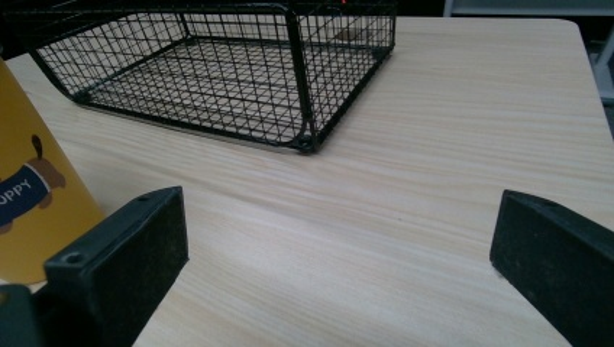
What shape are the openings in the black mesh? Small squares or rectangles
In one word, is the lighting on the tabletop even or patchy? Even
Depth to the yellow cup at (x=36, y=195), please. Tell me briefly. The range from the camera to the yellow cup at (x=36, y=195) is 15.8 centimeters.
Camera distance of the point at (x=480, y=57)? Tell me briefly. The z-distance from the camera to the point at (x=480, y=57) is 33.4 centimeters.
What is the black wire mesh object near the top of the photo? It is a basket.
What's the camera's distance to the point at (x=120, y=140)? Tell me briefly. The camera is separated from the point at (x=120, y=140) by 28.9 centimeters.
